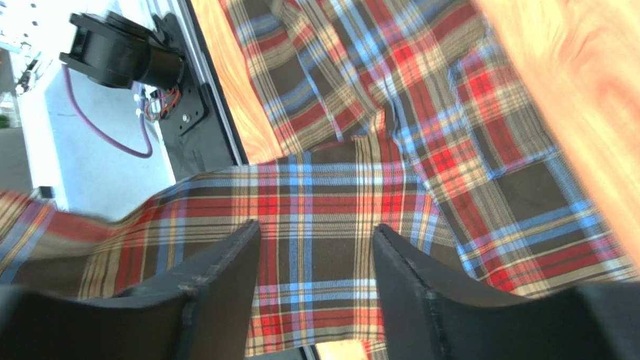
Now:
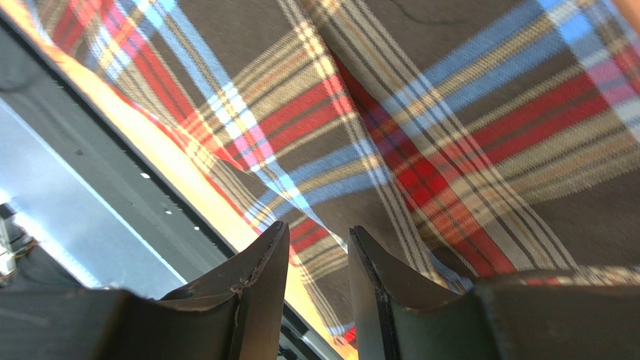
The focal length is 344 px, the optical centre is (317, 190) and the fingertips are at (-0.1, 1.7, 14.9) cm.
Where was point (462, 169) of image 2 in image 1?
[525, 279]
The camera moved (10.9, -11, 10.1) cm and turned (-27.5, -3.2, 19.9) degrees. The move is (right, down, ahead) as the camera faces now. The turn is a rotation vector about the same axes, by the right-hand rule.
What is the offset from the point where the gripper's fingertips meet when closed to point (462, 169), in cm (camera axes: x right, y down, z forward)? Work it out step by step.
Match in image 1: (525, 279)
Lens distortion: small
Without the rotation = (525, 279) rotated by (27.5, 3.2, -19.9) degrees = (552, 27)
Parallax in y = 27 - 169 = -142 px
Pixels from centre = 27 - 190 = -163 px
Depth = (focal length * move down - pixels from centre * move ahead) / parallax = (344 * (-11) - (-163) * 10.1) / (-142) = (-3784 - (-1646.3)) / (-142) = -2137.7 / (-142) = 15.1 cm
Right of the camera = (x - centre x) * depth / focal length = (462 - 317) * 15.1 / 344 = 6.4 cm
Down from the camera = (y - centre y) * depth / focal length = (169 - 190) * 15.1 / 344 = -0.9 cm
Offset = (right, down, depth) - fingertips = (6.4, -0.9, 15.1) - (-0.1, 1.7, 14.9) = (6.5, -2.6, 0.2) cm
Is that point where the fingertips would close? no
